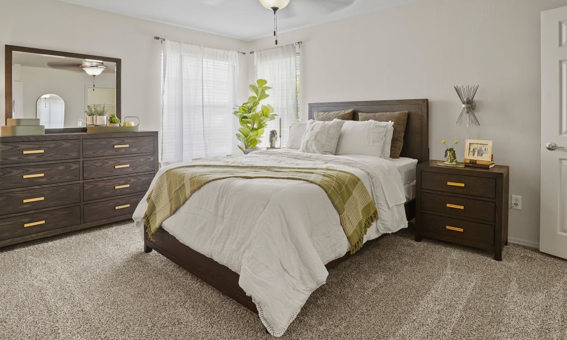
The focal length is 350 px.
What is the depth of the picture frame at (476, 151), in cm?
305.5
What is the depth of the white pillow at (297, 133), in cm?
408.2
